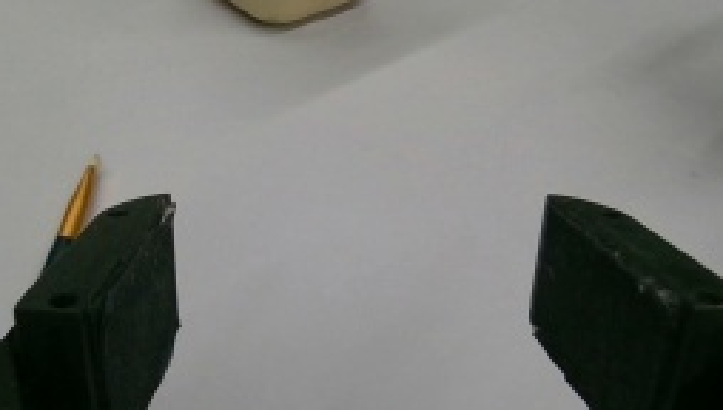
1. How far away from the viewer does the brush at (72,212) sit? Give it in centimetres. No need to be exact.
Looks like 21 centimetres.
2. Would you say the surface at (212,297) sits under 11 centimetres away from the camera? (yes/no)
No
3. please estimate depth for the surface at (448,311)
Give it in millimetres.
Approximately 212 millimetres.
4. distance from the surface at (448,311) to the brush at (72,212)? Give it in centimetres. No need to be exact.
Roughly 13 centimetres in a straight line.
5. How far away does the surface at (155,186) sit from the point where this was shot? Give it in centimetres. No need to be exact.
Estimated at 23 centimetres.
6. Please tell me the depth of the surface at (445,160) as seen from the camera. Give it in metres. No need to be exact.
The surface at (445,160) sits about 0.27 metres away.
